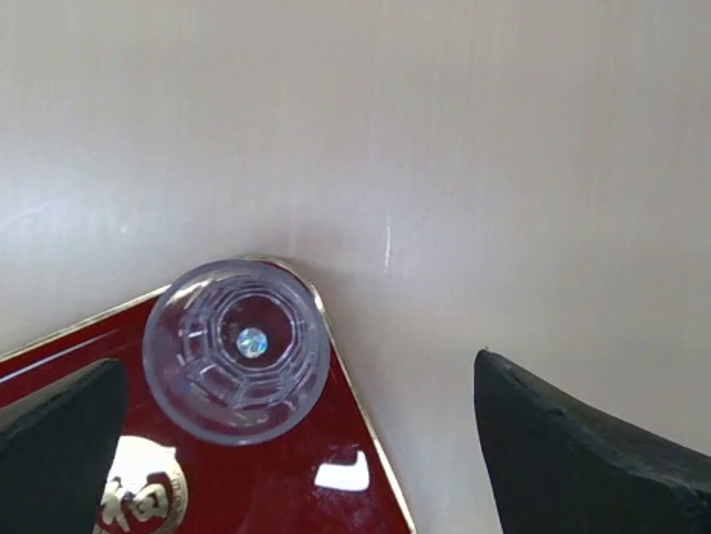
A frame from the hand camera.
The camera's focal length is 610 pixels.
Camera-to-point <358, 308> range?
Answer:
277 millimeters
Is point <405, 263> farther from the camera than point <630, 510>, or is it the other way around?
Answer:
point <405, 263>
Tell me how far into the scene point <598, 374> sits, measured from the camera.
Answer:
283 millimeters
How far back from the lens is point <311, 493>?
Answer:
275 millimeters
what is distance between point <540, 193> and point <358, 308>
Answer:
97 millimeters
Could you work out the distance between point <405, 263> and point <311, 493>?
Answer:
115 millimeters
